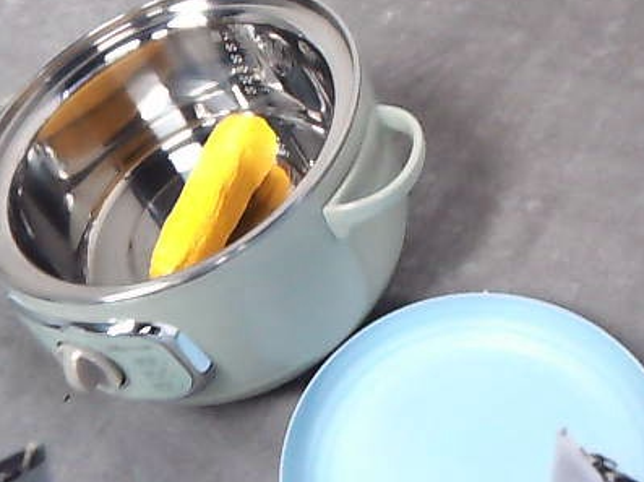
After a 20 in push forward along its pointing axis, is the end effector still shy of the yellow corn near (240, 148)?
No
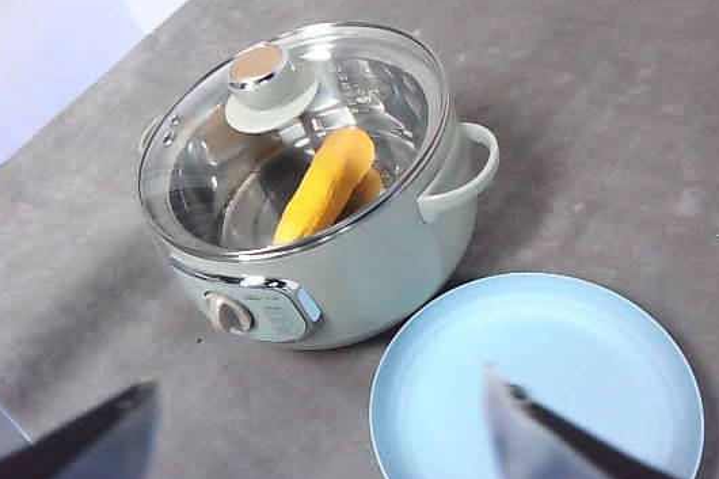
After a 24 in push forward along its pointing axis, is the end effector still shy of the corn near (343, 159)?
No
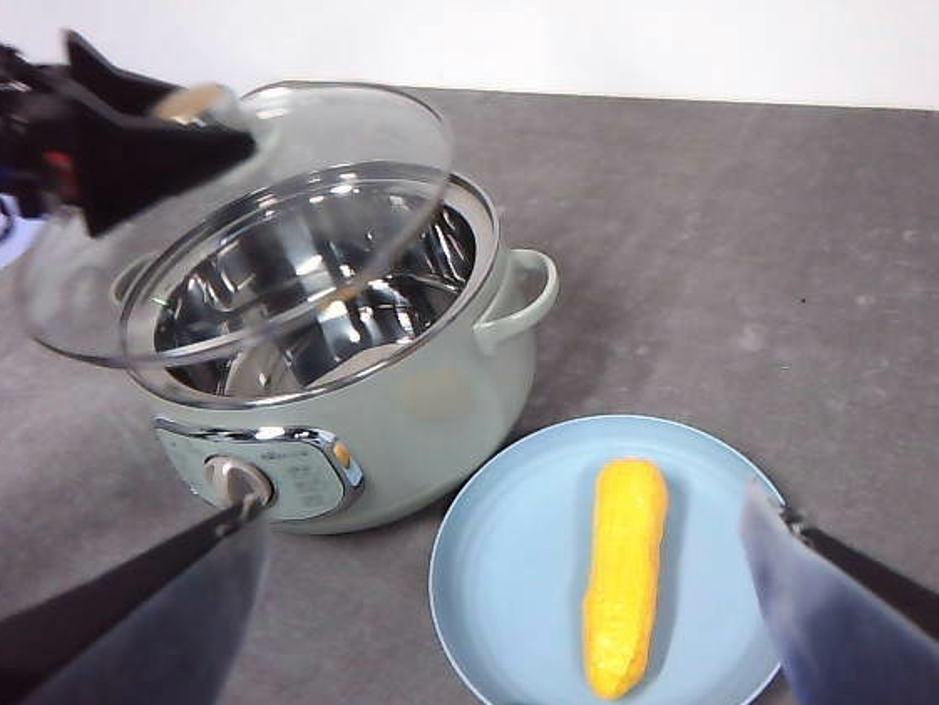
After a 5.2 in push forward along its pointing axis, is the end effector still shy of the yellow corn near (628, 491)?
Yes
